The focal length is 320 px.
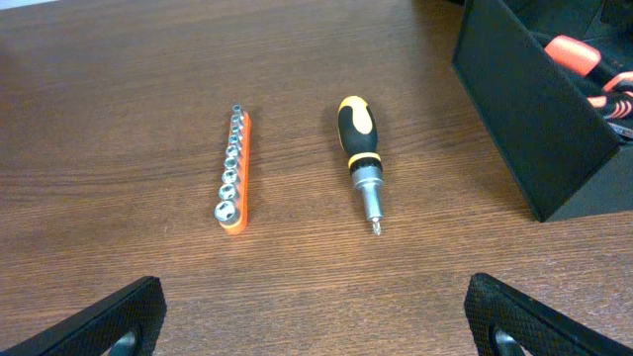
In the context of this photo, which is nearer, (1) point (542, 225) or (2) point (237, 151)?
(1) point (542, 225)

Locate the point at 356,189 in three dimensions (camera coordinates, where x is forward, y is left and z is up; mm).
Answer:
(235, -29, -8)

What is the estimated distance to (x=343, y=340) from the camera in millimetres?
191

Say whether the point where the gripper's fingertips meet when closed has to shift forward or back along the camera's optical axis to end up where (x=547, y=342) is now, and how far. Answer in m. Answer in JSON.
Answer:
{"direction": "back", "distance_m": 0.031}

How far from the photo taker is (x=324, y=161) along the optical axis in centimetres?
26.8

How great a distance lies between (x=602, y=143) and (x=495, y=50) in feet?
0.374

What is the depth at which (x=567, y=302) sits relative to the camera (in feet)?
0.614

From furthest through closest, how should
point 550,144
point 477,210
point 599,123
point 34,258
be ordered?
point 34,258 → point 477,210 → point 550,144 → point 599,123

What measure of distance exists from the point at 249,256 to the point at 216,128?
0.139 m

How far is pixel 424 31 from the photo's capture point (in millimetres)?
353

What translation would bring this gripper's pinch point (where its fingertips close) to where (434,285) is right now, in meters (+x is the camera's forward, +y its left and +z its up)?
(0.107, -0.075, -0.034)

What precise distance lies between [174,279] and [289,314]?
88 millimetres

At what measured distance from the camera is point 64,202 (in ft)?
0.915

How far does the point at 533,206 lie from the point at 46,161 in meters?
0.426

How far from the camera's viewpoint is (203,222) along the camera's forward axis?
9.82 inches

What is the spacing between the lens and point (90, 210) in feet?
0.887

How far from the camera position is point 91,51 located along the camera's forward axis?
42.0 cm

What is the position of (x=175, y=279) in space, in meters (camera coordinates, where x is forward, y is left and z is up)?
(0.226, 0.100, -0.071)

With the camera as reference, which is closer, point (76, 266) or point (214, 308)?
point (214, 308)

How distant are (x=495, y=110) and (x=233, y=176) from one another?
8.31 inches

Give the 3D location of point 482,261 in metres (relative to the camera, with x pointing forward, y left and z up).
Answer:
(0.206, -0.107, -0.054)

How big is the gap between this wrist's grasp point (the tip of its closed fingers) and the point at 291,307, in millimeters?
121

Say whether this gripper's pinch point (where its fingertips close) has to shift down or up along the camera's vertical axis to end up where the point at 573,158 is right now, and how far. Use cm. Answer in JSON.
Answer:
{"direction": "up", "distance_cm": 4.5}

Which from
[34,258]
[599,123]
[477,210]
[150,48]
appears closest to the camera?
[599,123]

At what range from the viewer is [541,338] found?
65 mm

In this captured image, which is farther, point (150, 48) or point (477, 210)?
point (150, 48)

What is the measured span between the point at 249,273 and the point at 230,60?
0.254 metres
